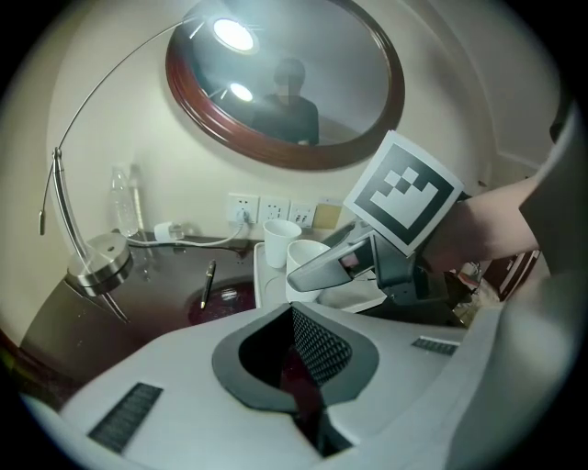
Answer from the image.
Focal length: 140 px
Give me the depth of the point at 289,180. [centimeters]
40.4 cm
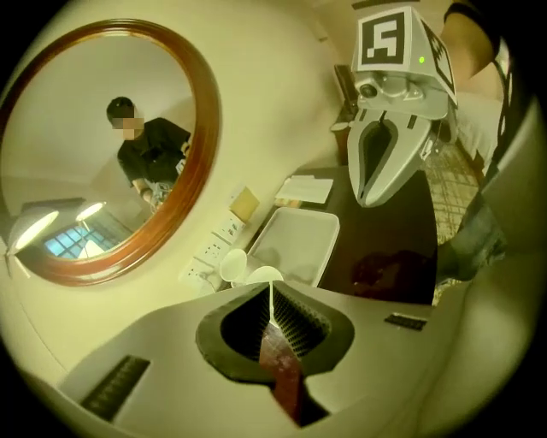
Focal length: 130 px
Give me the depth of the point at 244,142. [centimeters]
42.0 cm
